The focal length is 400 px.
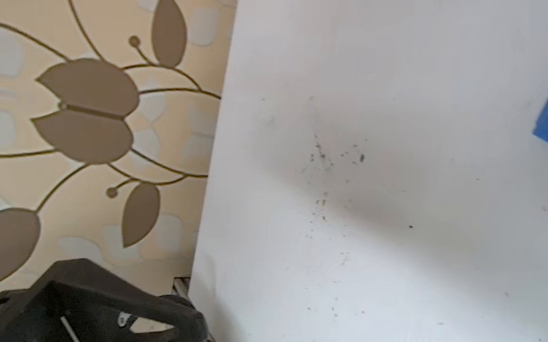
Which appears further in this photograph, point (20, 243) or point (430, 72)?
point (20, 243)

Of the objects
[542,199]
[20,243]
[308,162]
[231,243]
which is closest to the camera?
[542,199]

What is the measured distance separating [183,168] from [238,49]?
0.762 ft

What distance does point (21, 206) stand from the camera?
25.27 inches

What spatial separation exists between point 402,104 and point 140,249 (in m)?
0.572

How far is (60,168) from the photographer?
65.7cm

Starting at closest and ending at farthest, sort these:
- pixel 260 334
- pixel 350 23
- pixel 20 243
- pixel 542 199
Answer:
1. pixel 542 199
2. pixel 350 23
3. pixel 260 334
4. pixel 20 243

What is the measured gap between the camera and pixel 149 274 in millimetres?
741

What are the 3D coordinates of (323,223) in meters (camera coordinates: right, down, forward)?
(0.048, 0.046, 0.364)

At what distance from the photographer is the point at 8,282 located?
25.54 inches

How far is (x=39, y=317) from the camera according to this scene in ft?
0.668

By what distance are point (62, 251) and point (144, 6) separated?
0.393 meters

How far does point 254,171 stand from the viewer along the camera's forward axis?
0.516 metres

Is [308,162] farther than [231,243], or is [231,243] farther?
[231,243]

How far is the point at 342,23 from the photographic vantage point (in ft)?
1.254

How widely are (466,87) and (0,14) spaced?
0.628 meters

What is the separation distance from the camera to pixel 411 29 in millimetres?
297

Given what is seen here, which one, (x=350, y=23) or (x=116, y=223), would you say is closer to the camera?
(x=350, y=23)

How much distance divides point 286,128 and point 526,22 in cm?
27.3

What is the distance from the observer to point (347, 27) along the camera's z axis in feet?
1.226

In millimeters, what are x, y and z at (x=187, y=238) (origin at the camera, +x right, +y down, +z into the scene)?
(-156, 122, 763)

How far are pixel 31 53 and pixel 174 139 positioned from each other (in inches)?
9.05

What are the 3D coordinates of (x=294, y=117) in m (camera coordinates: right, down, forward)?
(0.026, -0.055, 0.441)
